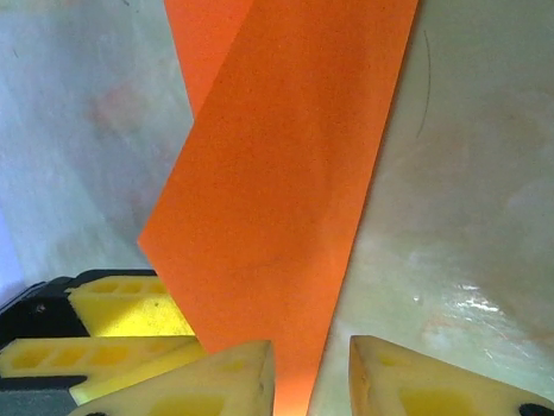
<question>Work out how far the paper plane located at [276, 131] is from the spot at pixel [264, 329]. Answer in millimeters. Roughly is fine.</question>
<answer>roughly 65 mm</answer>
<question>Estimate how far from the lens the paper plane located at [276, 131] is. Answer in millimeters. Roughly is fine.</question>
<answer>roughly 115 mm</answer>
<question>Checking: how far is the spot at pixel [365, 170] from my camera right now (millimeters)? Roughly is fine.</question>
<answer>roughly 108 mm</answer>
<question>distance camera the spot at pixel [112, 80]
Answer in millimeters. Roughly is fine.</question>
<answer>roughly 211 mm</answer>
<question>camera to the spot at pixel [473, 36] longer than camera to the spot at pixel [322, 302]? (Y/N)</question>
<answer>N</answer>
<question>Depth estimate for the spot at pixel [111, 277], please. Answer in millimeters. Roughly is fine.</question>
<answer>roughly 201 mm</answer>
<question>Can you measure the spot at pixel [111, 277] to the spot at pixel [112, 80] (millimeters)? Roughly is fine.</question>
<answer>roughly 88 mm</answer>
